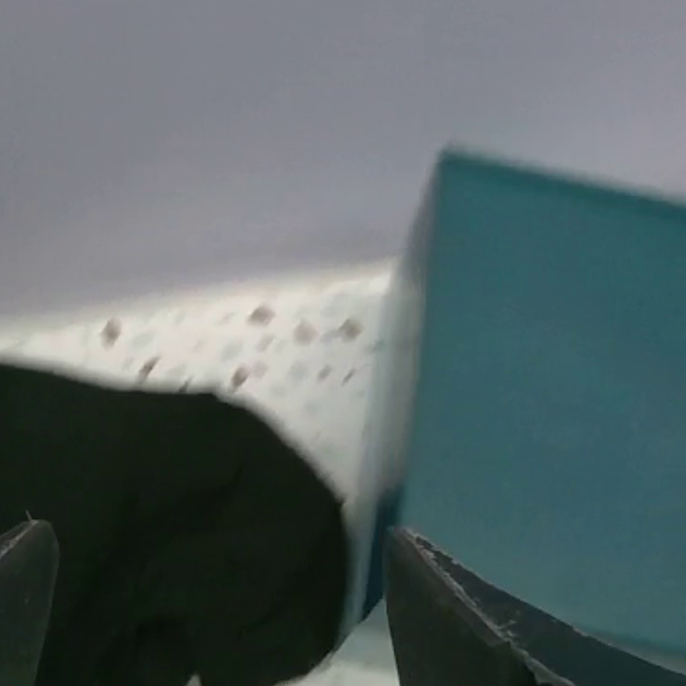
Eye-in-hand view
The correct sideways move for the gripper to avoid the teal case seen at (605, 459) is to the left.
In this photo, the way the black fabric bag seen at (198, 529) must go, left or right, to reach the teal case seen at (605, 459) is right.
